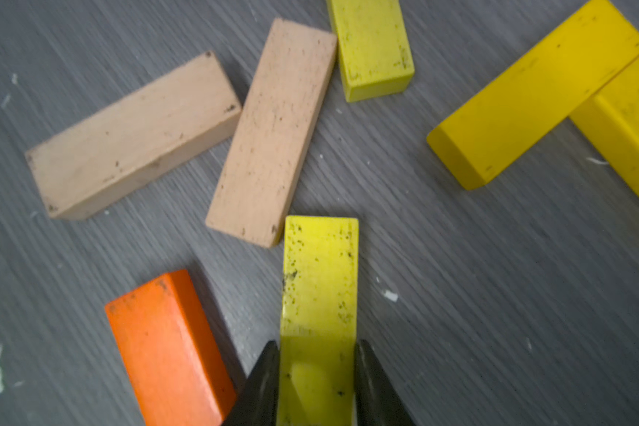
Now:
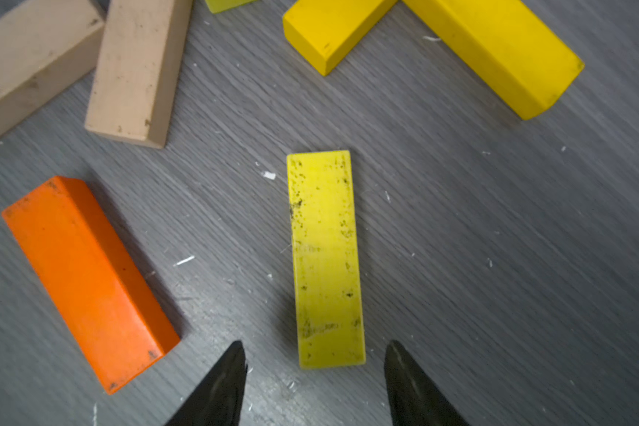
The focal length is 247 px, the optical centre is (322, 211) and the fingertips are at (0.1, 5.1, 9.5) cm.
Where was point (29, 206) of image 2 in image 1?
[135, 304]
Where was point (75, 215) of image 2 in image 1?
[181, 323]
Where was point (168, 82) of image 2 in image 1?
[296, 179]
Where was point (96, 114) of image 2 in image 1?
[220, 211]
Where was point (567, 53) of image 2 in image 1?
out of view
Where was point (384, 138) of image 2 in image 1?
[529, 272]
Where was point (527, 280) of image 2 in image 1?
out of view
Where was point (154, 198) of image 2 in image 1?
[258, 300]
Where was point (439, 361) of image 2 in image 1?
out of view
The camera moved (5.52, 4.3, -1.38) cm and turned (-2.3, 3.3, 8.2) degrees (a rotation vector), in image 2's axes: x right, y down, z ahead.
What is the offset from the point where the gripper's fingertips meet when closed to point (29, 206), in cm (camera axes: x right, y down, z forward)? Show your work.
Match in image 1: (135, 304)
Lens distortion: small
Without the rotation = (135, 304) rotated by (2.3, -3.3, -8.2) degrees = (130, 324)
Disparity in y = 324 - 206 = 118 px
Pixels from centre = 324 - 211 = 113 px
Depth = (focal length * move down - pixels from centre * move ahead) / disparity = (247 * 4.3 - 113 * (-1.38)) / 118 = (1062.1 - (-155.94)) / 118 = 1218.04 / 118 = 10.3 cm
Right of the camera = (x - centre x) * depth / focal length = (29 - 322) * 10.3 / 247 = -12.2 cm
Down from the camera = (y - centre y) * depth / focal length = (206 - 211) * 10.3 / 247 = -0.2 cm
From the fingertips = (right, down, depth) - fingertips = (-12.2, -0.2, 10.3) - (0.1, 5.1, 9.5) = (-12.3, -5.3, 0.8) cm
Would closing now pinch that exact spot? no
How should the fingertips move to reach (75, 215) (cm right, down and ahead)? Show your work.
Match in image 1: (181, 323)
Lens distortion: small
Without the rotation = (181, 323) rotated by (2.3, -3.3, -8.2) degrees = (182, 335)
Disparity in y = 335 - 215 = 120 px
Pixels from centre = 335 - 211 = 124 px
Depth = (focal length * move down - pixels from centre * move ahead) / disparity = (247 * 4.3 - 124 * (-1.38)) / 120 = (1062.1 - (-171.12)) / 120 = 1233.22 / 120 = 10.3 cm
Right of the camera = (x - centre x) * depth / focal length = (75 - 322) * 10.3 / 247 = -10.3 cm
Down from the camera = (y - centre y) * depth / focal length = (215 - 211) * 10.3 / 247 = 0.2 cm
From the fingertips = (right, down, depth) - fingertips = (-10.3, 0.2, 10.3) - (0.1, 5.1, 9.5) = (-10.4, -4.9, 0.8) cm
Would closing now pinch that exact spot? no
